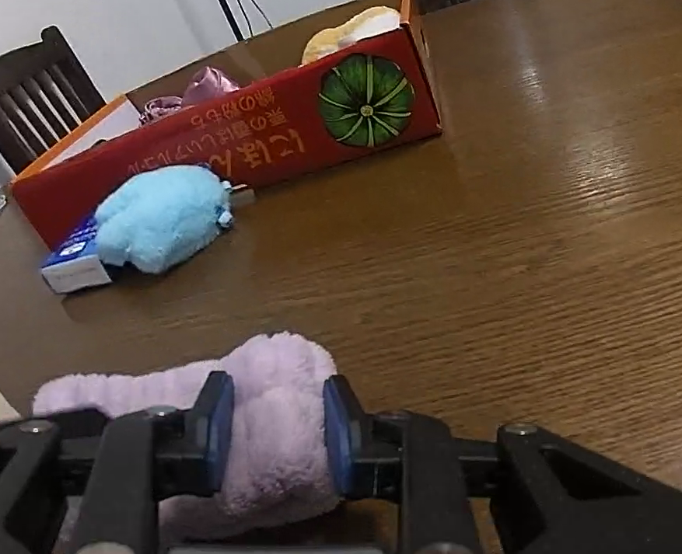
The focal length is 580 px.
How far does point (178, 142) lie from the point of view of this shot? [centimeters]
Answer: 35.8 cm
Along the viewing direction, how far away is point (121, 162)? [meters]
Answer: 0.372 m
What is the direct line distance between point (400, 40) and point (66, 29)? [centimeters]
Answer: 127.7 cm
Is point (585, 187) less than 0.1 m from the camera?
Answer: no
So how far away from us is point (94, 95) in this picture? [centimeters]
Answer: 120.3 cm
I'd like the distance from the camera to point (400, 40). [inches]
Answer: 12.2 in
